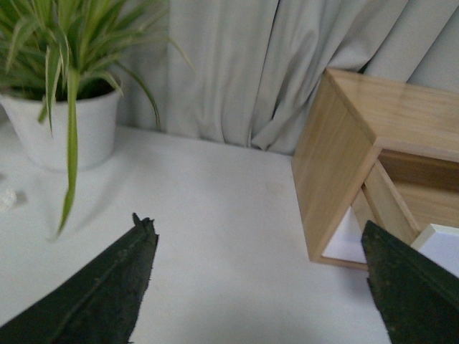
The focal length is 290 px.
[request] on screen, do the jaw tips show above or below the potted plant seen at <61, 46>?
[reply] below
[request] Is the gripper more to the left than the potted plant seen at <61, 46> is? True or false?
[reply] false
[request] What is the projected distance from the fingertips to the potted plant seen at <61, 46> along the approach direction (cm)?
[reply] around 21.9 cm
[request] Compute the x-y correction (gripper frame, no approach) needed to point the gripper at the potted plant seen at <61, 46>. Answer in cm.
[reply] 17.1 cm left / 3.9 cm up
